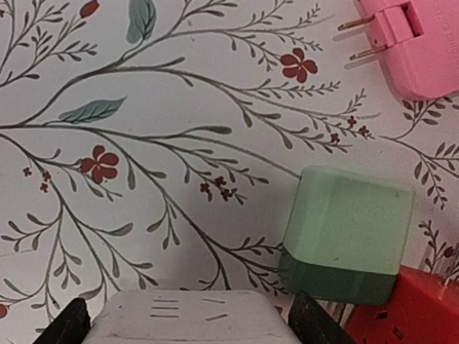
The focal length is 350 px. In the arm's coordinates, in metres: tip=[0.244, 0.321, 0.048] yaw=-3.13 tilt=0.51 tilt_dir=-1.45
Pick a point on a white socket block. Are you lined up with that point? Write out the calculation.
White socket block: at (168, 336)
Where the gripper would land: (189, 314)
Gap right in the image: about -0.003 m
Gap up in the image: about 0.004 m
Image right, in the arm's axes = (cos(yaw), sin(yaw)) = (cos(-3.13), sin(-3.13)) = (-1.000, -0.012)
Image up, in the arm's axes = (-sin(yaw), cos(yaw)) = (0.012, -1.000)
Move = gap right * image right + gap up * image up = -0.003 * (-1.000, -0.012) + 0.004 * (0.012, -1.000) = (0.003, -0.004) m
New position = tip + move = (0.244, 0.321) + (0.003, -0.004) = (0.247, 0.317) m
Length of the move = sqrt(0.003^2 + (-0.004)^2) = 0.005 m
Lined up (within 0.02 m)? 0.005 < 0.02, so yes
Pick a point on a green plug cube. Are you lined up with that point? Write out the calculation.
Green plug cube: at (349, 223)
Where the gripper would land: (189, 314)
Gap right in the image: about 0.052 m
Gap up in the image: about 0.023 m
Image right, in the arm's axes = (cos(yaw), sin(yaw)) = (cos(-3.13), sin(-3.13)) = (-1.000, -0.012)
Image up, in the arm's axes = (-sin(yaw), cos(yaw)) = (0.012, -1.000)
Move = gap right * image right + gap up * image up = 0.052 * (-1.000, -0.012) + 0.023 * (0.012, -1.000) = (-0.052, -0.024) m
New position = tip + move = (0.244, 0.321) + (-0.052, -0.024) = (0.192, 0.297) m
Length of the move = sqrt((-0.052)^2 + (-0.024)^2) = 0.057 m
Lined up (within 0.02 m)? 0.057 >= 0.02, so no
